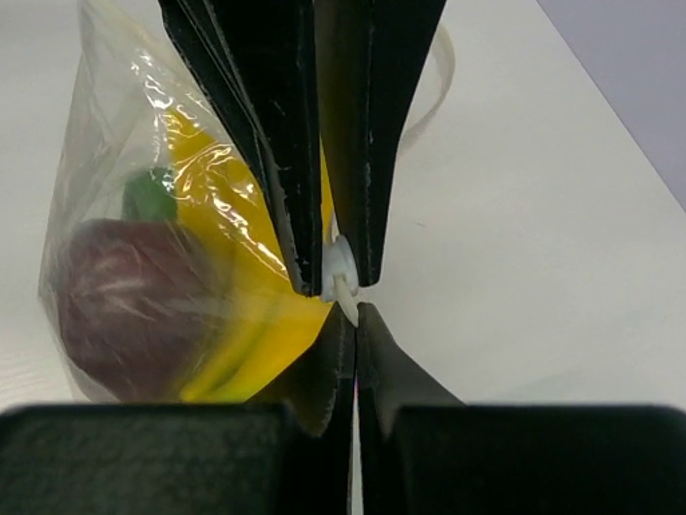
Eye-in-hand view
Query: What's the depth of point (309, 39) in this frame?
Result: 8.4 centimetres
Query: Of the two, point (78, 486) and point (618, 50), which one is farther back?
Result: point (618, 50)
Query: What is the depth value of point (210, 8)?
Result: 7.8 centimetres
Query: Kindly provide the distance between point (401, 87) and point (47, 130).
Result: 38.7 centimetres
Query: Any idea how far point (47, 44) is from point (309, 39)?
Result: 44.9 centimetres
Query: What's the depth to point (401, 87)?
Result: 9.6 centimetres
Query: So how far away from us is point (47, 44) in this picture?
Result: 43.6 centimetres
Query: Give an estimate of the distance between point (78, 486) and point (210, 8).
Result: 6.9 centimetres
